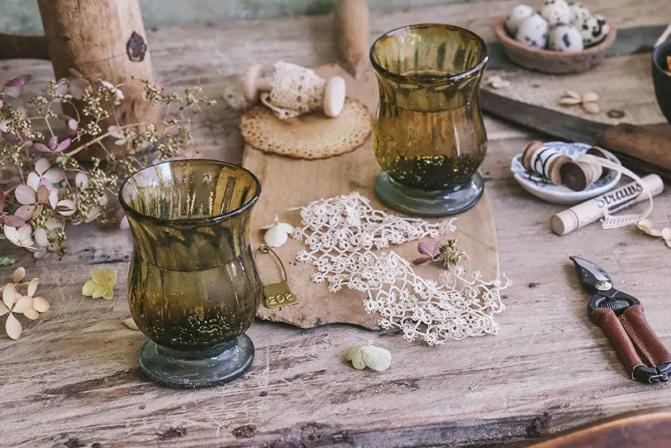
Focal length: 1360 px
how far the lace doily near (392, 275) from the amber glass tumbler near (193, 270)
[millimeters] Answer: Approx. 155 millimetres.
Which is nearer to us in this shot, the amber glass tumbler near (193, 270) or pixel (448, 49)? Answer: The amber glass tumbler near (193, 270).
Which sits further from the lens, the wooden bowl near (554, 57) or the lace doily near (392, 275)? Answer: The wooden bowl.
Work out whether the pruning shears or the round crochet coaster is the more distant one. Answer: The round crochet coaster.
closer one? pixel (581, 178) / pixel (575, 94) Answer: Pixel (581, 178).
